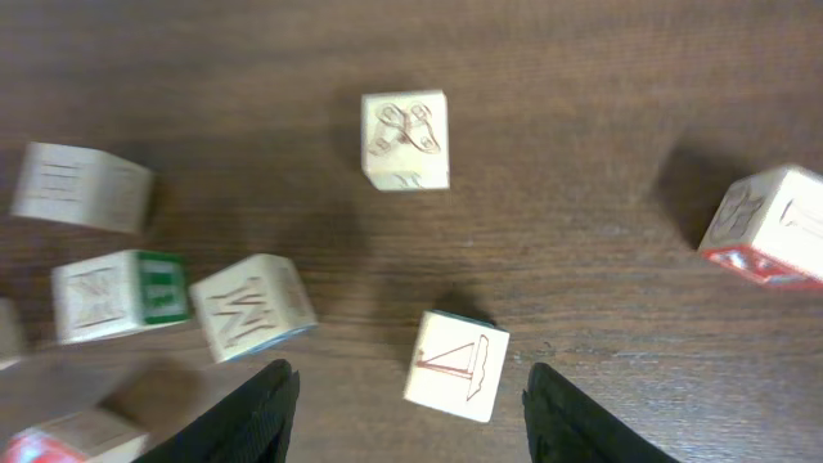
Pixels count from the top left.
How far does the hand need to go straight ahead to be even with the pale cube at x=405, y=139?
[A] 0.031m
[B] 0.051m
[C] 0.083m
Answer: C
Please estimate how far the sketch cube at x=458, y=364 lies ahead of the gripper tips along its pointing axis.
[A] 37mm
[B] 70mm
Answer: A
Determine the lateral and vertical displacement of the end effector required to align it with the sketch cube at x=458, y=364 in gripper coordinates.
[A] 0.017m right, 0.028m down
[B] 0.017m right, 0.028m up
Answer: A
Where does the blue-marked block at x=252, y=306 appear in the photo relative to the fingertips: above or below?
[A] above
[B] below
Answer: A
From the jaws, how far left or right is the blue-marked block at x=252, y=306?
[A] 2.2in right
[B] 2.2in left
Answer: B
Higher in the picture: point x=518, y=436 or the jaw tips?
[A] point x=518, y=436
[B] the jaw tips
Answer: B
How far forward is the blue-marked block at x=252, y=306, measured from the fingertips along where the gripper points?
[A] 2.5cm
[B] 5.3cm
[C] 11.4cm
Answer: B
